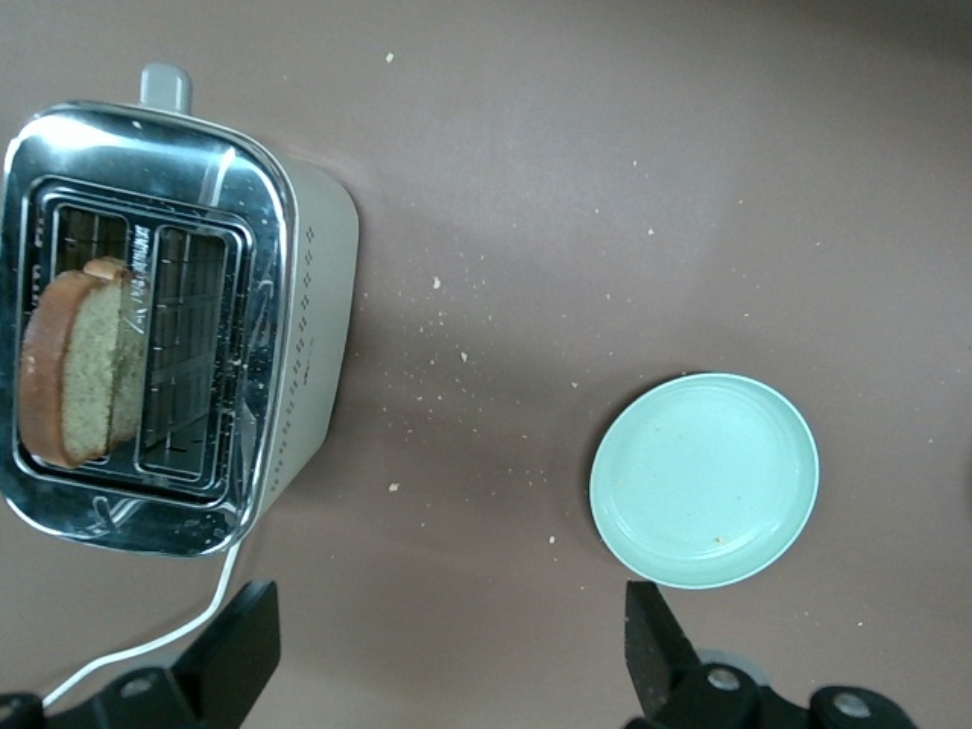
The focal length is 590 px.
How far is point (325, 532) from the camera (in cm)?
53.7
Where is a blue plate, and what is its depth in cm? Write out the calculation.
Pixel: (706, 470)
Edge pixels: (591, 481), (817, 481)
Size in the image = 817 - 591 = 226 px
Physical size ≈ 19.9 cm
Distance = focal length · physical size / size in the image = 590 · 19.9 / 226 = 52.0 cm
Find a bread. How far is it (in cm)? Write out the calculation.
Pixel: (82, 356)
Edge pixels: (74, 467), (89, 263)
Size in the image = √((89 - 74)² + (467 - 263)²) = 205 px
Physical size ≈ 10.5 cm
Distance = focal length · physical size / size in the image = 590 · 10.5 / 205 = 30.2 cm
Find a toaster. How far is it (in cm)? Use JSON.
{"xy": [234, 234], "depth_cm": 30.4}
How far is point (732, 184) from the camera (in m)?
0.477
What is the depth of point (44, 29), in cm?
44.8
